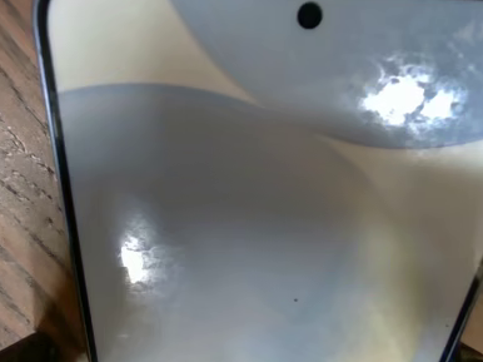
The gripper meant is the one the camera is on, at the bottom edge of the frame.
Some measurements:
- Using the camera on the wrist, should the hand be nudged up or down to point right at the phone at (299, 128)?
- Up
